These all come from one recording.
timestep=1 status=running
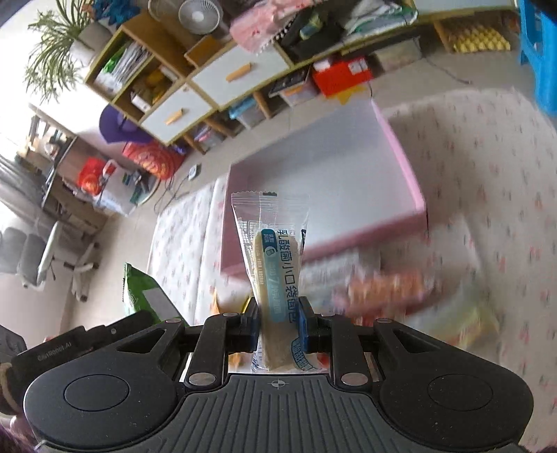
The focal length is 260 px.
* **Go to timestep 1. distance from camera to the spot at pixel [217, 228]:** 44.6 cm
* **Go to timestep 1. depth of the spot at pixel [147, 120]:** 106.1 cm
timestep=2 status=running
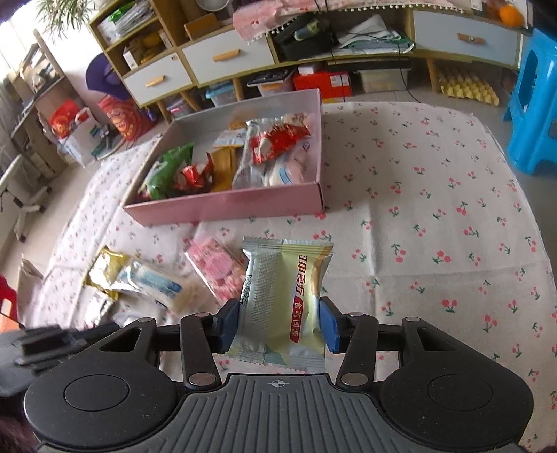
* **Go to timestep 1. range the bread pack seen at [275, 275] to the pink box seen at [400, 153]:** 24.1 cm
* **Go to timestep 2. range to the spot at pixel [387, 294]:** 20.2 cm
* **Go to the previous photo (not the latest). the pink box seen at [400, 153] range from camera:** 26.9 cm
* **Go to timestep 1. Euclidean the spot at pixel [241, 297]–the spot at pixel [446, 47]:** 115.9 cm
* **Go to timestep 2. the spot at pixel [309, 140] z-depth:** 30.8 cm
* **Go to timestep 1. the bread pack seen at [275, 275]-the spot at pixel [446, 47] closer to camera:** the bread pack seen at [275, 275]
